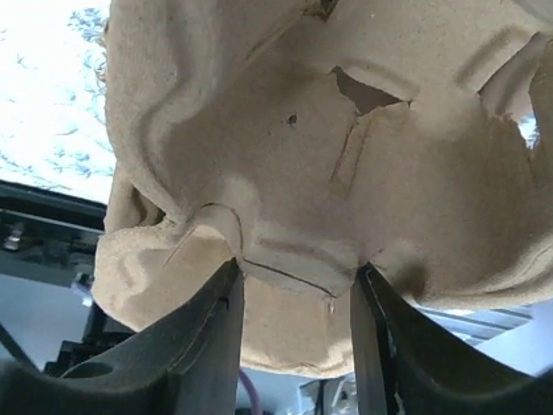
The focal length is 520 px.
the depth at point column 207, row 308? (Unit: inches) roughly 4.1 in
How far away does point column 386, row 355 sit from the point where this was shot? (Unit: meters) roughly 0.087 m
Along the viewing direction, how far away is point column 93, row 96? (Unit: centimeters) roughly 23.4 cm
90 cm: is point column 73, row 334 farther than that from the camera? no
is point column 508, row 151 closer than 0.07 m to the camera no
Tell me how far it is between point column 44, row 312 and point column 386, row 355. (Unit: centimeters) roughly 45.2 cm
